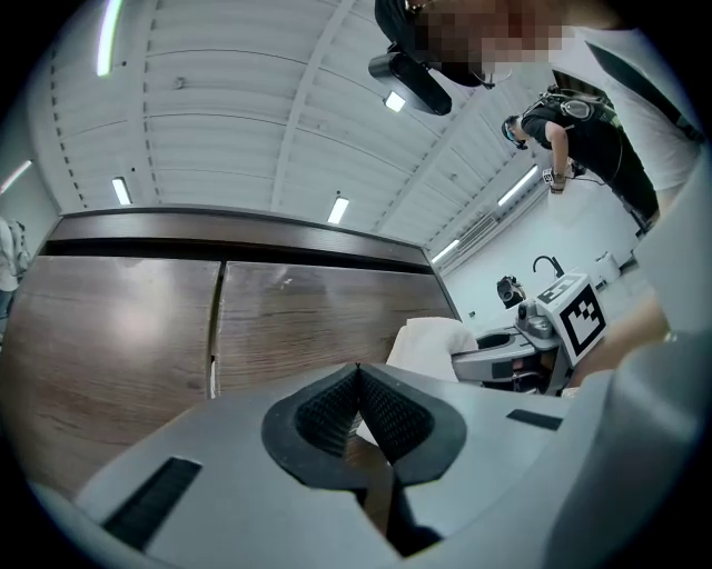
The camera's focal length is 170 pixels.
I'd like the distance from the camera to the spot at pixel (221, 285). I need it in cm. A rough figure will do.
Maybe 16 cm.
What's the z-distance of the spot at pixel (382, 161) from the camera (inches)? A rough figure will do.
About 84 in from the camera.
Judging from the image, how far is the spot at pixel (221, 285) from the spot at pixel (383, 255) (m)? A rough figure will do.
About 0.25 m.
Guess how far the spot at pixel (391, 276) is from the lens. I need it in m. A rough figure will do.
About 0.28 m.
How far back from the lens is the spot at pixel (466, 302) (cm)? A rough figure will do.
I'd say 453 cm.
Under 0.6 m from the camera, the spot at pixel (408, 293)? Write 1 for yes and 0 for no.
1
